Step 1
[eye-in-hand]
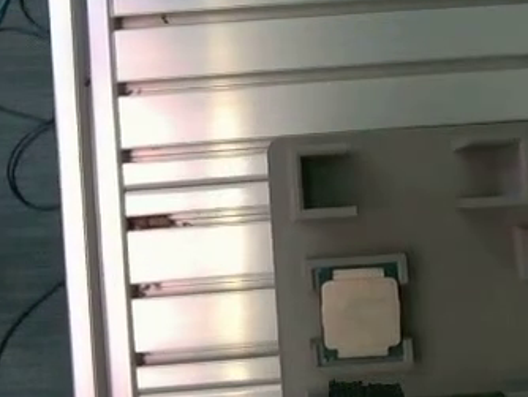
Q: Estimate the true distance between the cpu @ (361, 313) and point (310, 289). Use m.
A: 0.031
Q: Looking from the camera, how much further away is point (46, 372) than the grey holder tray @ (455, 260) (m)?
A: 0.879
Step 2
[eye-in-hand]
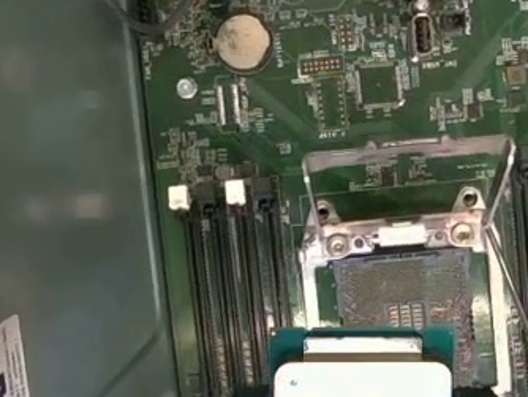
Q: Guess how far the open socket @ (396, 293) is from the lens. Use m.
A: 0.237
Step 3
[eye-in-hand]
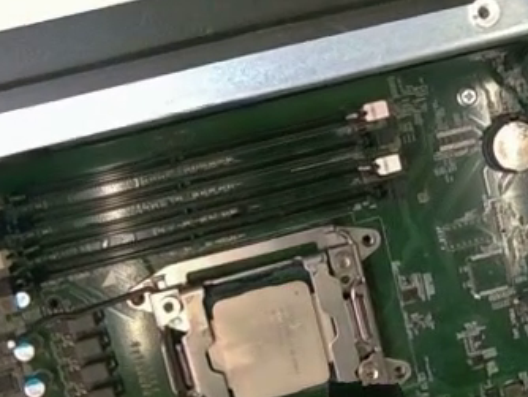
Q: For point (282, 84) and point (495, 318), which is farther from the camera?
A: point (495, 318)
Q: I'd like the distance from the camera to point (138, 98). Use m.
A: 0.101
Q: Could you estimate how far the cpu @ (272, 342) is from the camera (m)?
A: 0.251
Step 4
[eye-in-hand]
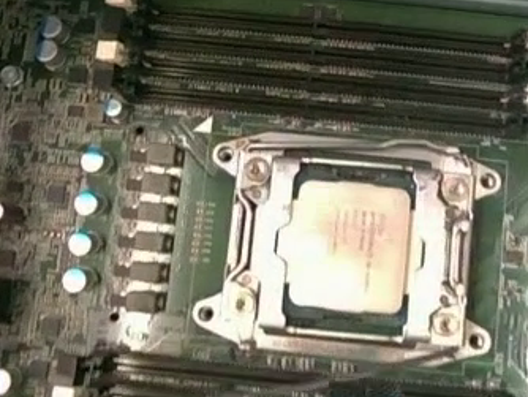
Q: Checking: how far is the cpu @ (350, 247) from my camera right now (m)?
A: 0.215
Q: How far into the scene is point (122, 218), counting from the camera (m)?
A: 0.232
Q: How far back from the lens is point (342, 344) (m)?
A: 0.218
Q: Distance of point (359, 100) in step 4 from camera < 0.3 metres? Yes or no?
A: yes
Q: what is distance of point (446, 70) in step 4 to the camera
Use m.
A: 0.222
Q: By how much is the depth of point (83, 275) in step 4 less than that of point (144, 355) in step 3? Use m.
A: 0.038
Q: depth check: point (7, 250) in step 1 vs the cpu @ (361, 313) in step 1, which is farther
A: point (7, 250) in step 1
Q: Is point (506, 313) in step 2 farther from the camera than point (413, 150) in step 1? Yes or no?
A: no
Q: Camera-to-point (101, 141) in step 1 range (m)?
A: 0.378
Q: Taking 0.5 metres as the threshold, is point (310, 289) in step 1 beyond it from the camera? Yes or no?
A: no
